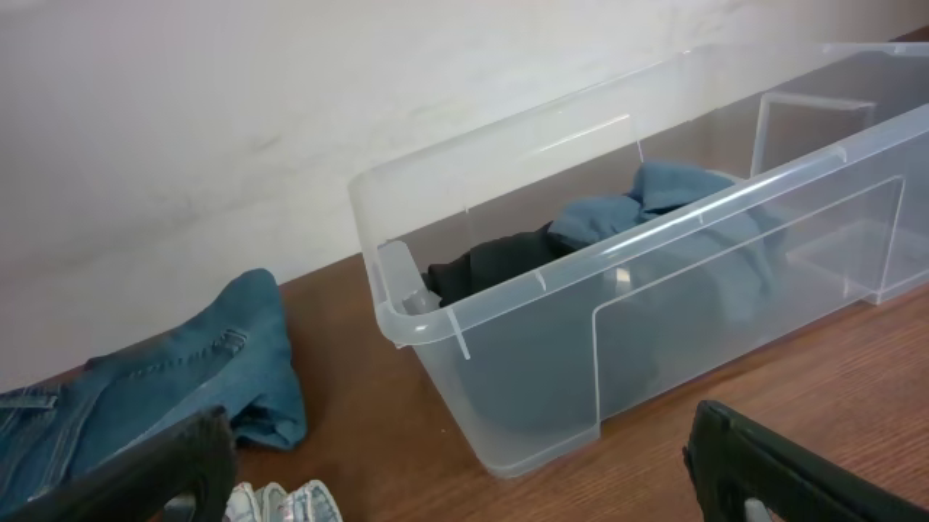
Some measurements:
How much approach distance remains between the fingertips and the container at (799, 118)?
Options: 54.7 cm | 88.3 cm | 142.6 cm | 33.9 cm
33.9 cm
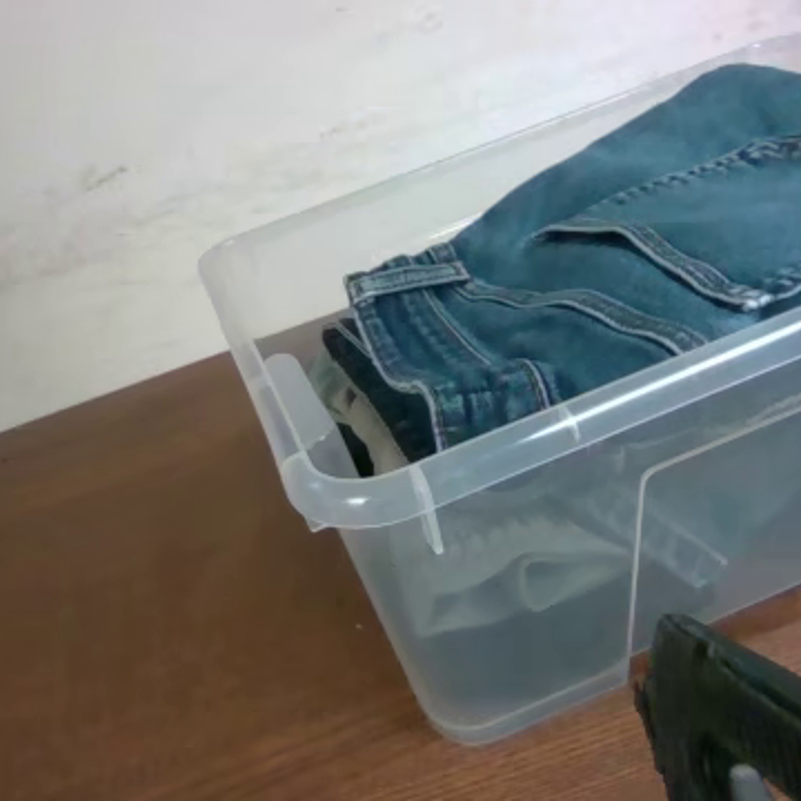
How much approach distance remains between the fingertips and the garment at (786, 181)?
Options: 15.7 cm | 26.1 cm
26.1 cm
